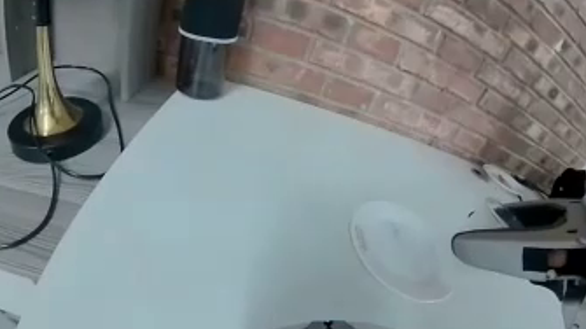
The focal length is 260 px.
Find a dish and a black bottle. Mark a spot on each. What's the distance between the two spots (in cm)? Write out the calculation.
Dish: at (401, 252), depth: about 30.4 cm
Black bottle: at (207, 18), depth: about 31.2 cm
Difference in the image plane: about 40.8 cm
Depth difference = 31.2 - 30.4 = 0.8 cm
Straight-line distance = sqrt(difference in the image plane^2 + depth difference^2) = sqrt(40.8^2 + 0.8^2) = 40.8 cm
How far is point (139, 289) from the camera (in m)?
0.174
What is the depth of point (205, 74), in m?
0.377
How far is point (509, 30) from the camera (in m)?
0.456
